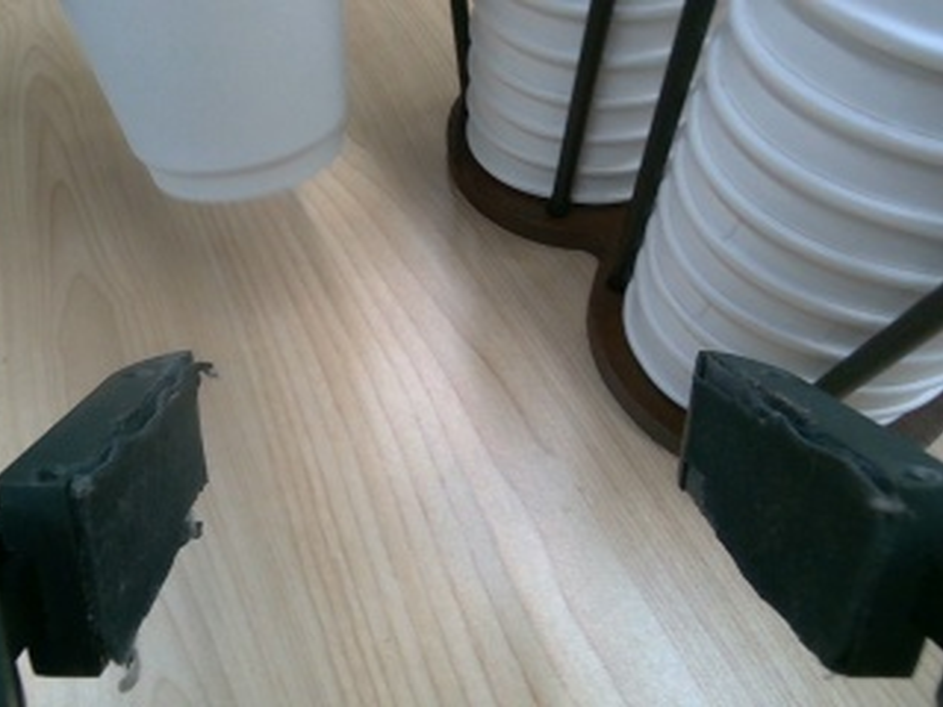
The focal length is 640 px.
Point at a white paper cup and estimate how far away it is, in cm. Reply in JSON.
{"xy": [219, 72], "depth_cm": 15.9}
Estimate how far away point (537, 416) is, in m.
0.202
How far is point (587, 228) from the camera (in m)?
0.224
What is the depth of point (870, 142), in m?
0.102
